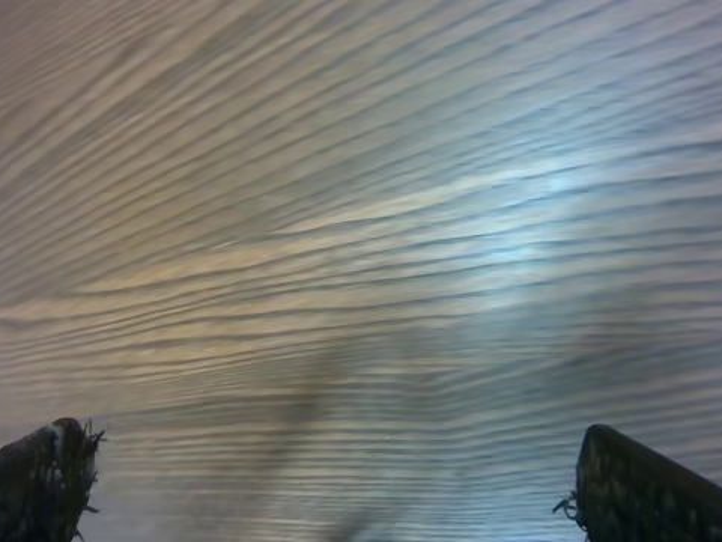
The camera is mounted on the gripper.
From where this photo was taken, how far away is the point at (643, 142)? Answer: around 0.170 meters
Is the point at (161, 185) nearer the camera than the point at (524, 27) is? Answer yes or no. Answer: no
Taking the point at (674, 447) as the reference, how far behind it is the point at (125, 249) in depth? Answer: around 0.090 meters
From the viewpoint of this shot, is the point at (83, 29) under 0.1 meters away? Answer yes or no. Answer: no
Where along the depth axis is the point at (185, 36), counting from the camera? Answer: around 0.240 meters
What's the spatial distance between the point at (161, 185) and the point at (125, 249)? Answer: around 0.041 meters
